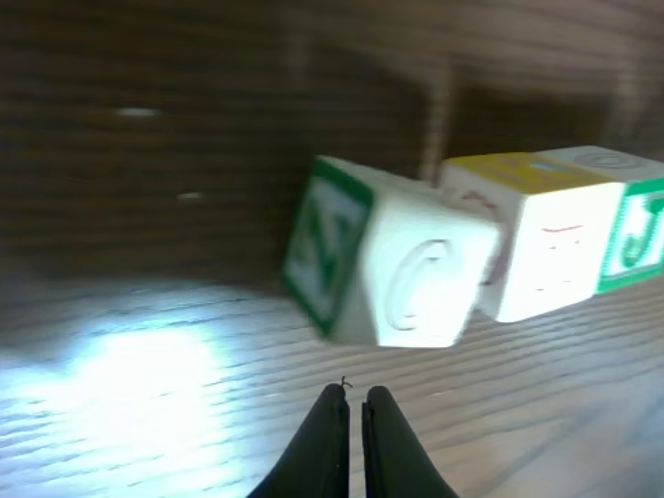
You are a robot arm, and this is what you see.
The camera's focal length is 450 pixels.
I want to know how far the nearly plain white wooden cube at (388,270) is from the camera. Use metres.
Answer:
Around 0.078 m.
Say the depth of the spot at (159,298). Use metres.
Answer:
Around 0.096 m.
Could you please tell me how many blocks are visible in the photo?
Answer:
Three blocks.
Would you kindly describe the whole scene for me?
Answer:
A few mostly white toy blocks, some with green or yellow faces and raised or printed markings, sit in a row on a wood-grained surface. The dark tips of a gripper reach in from the bottom edge, and a bright glare shines at the lower left. The image is somewhat blurry, and the upper part of the surface is in shadow.
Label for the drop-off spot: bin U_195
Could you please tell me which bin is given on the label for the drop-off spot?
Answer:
Bin U_195.
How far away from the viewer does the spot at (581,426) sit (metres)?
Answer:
Around 0.204 m.
